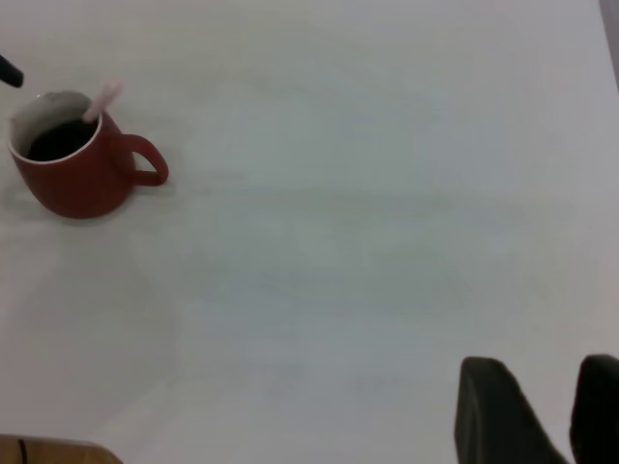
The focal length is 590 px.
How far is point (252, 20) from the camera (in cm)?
71.2
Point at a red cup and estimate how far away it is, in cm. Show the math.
Position in the image: (84, 184)
Edge pixels: (24, 180), (119, 130)
Span in the image = √((119 − 24)² + (180 − 130)²) = 107 px
Physical span ≈ 9.4 cm
Depth = focal length × physical span ÷ span in the image = 590 × 9.4 ÷ 107 = 51.8 cm
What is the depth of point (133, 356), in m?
0.503
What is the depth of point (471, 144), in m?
0.619
